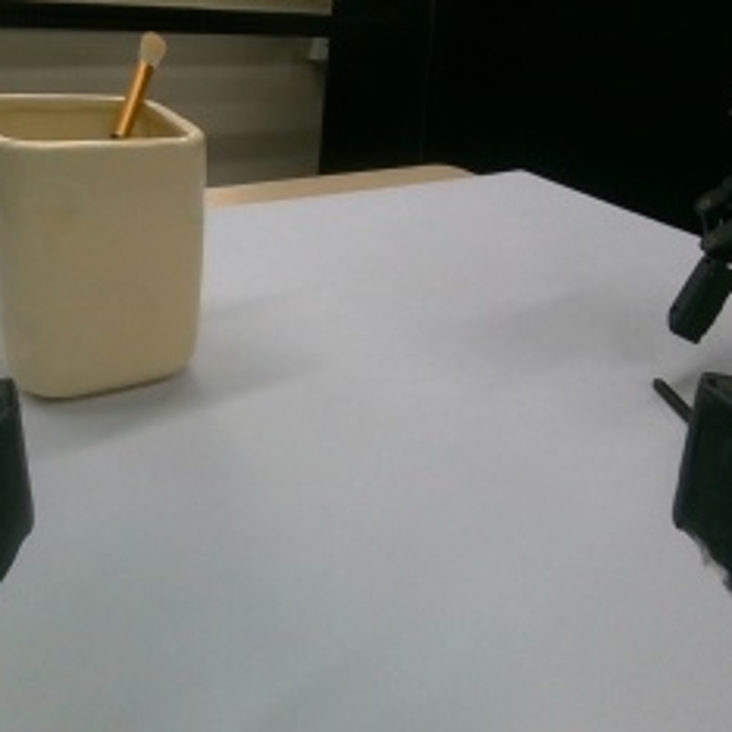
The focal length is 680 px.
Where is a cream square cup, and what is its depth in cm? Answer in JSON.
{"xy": [89, 201], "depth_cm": 24.5}
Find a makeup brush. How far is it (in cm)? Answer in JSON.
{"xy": [154, 45], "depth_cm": 30.2}
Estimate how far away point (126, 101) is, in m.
0.30
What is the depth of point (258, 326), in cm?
36.6
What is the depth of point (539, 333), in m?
0.39
